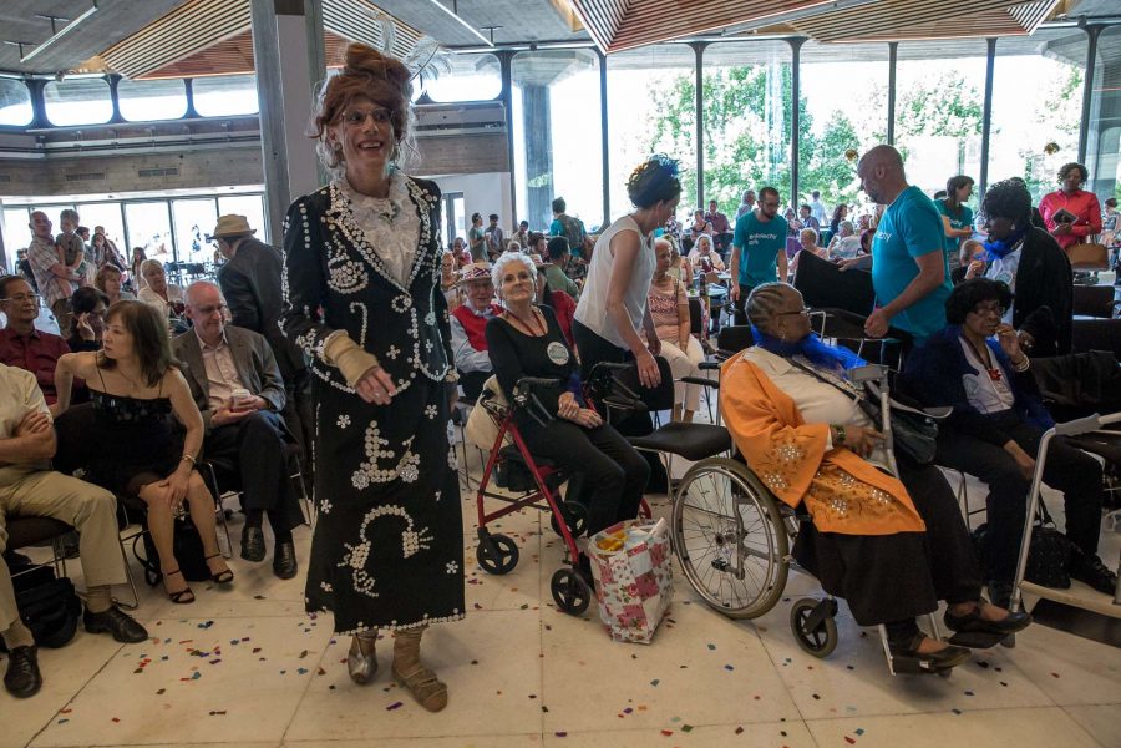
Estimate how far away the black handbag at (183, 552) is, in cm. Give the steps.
Edge pixels: (135, 557), (201, 545)
Physical size ≈ 27.4 cm
Apparent size = sqrt((201 - 135)^2 + (557 - 545)^2) = 67 px
Focal length ≈ 760 px
Depth = focal length * physical size / apparent size = 760 * 27.4 / 67 = 310.8 cm
